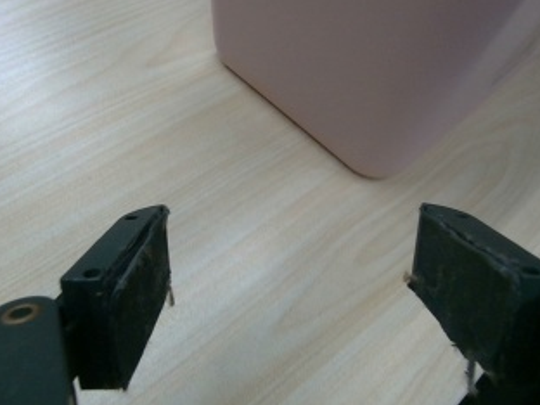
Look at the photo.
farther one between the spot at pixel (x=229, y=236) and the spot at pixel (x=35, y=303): spot at pixel (x=229, y=236)
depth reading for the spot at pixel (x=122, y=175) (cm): 19.0
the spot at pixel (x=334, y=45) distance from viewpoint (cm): 16.3
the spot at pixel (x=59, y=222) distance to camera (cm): 17.3
